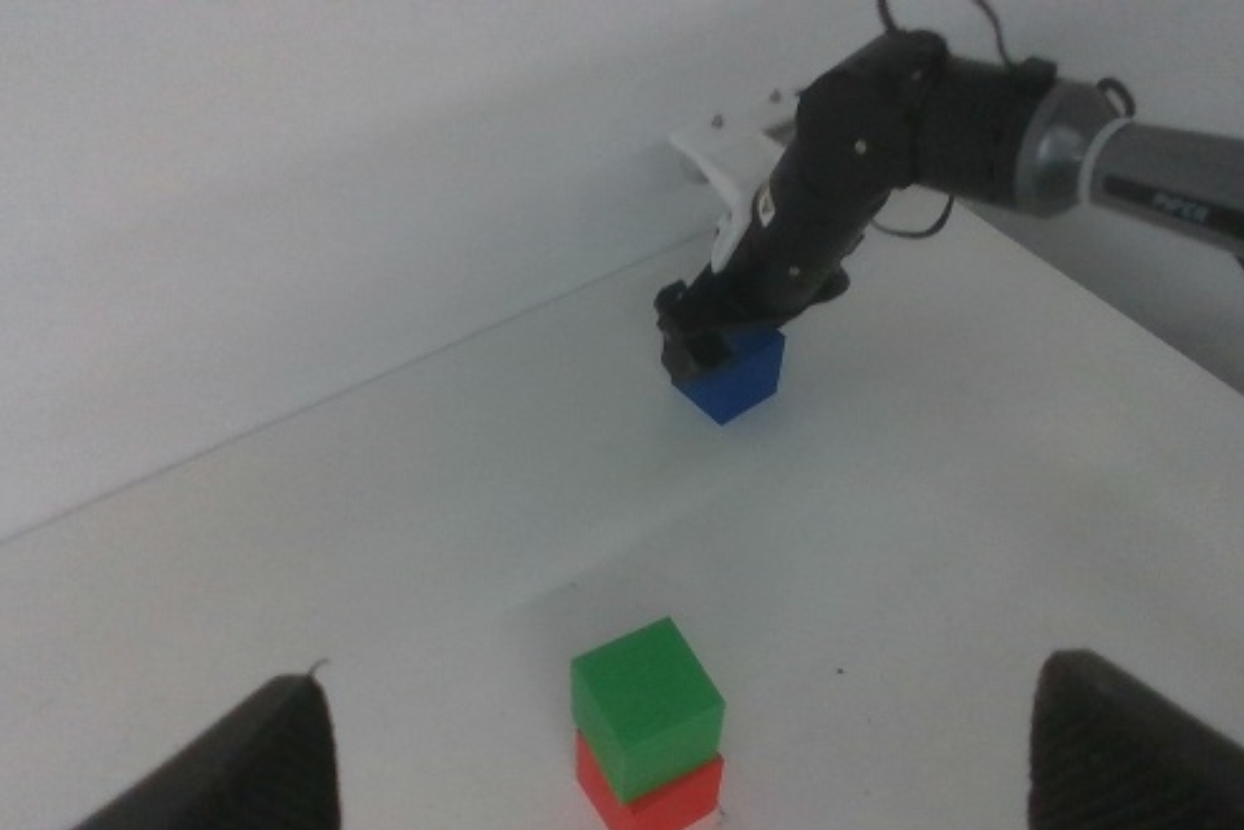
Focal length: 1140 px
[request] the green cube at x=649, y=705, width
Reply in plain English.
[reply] Just about 6.2 cm.
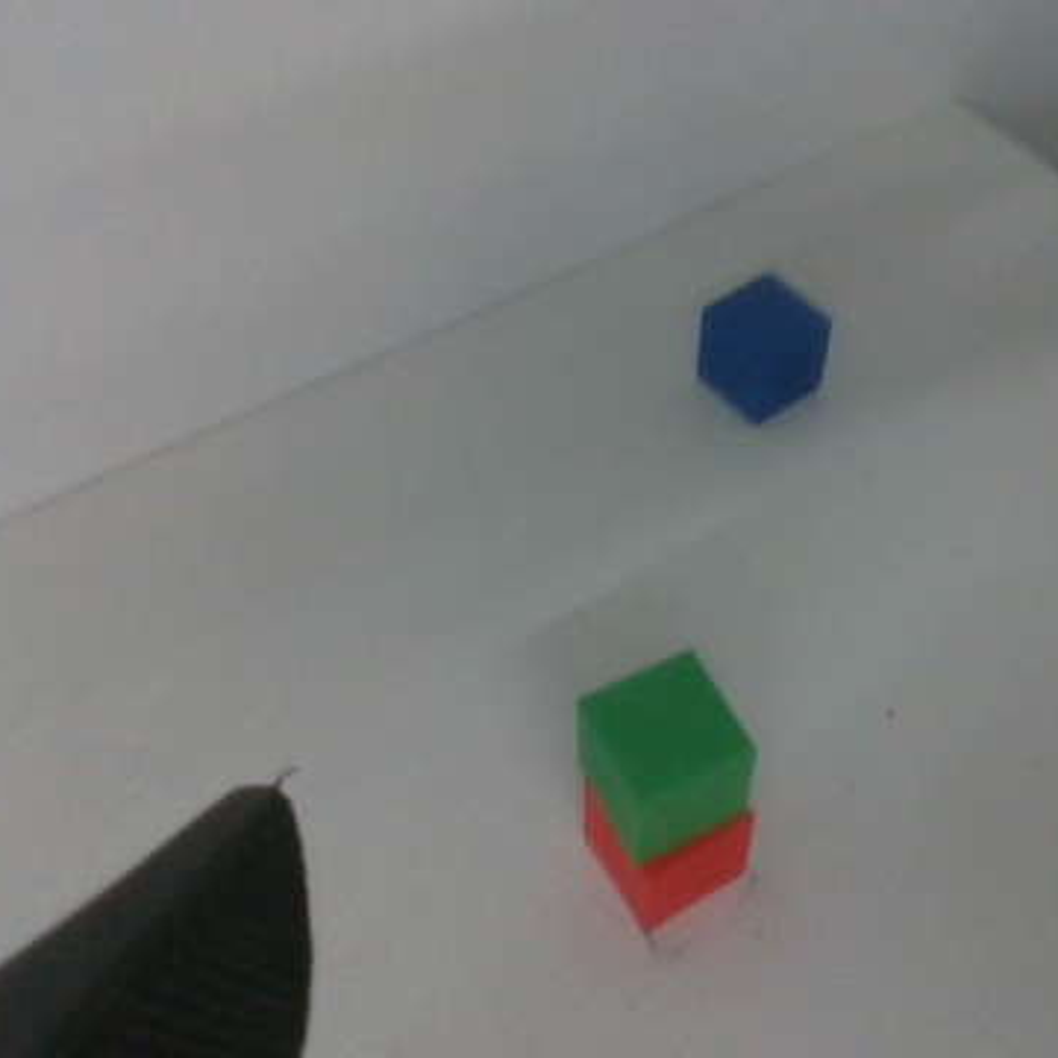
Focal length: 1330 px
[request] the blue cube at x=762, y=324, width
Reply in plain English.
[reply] Just about 7.1 cm.
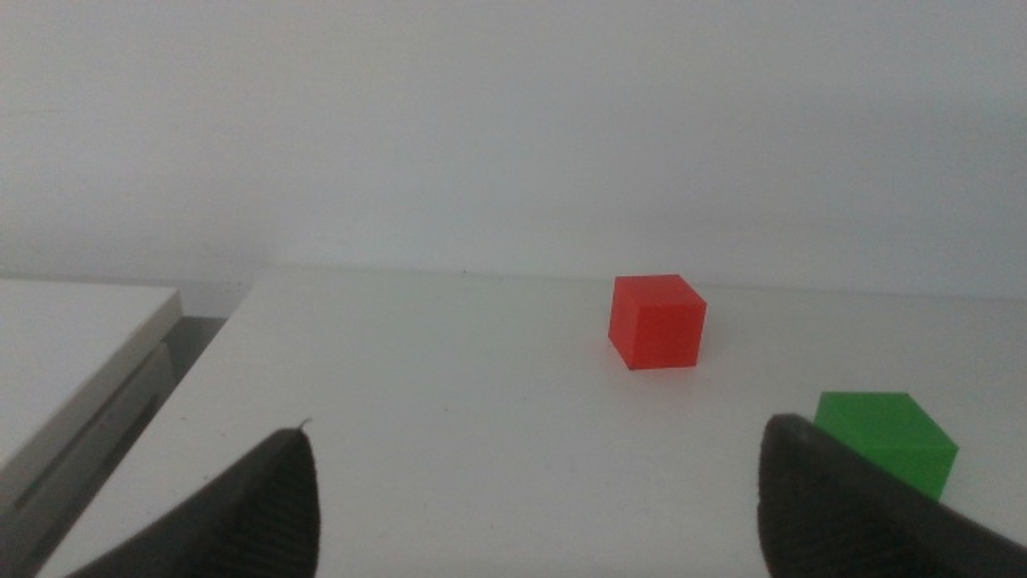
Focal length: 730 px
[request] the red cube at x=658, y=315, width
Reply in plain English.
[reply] Just about 6.9 cm.
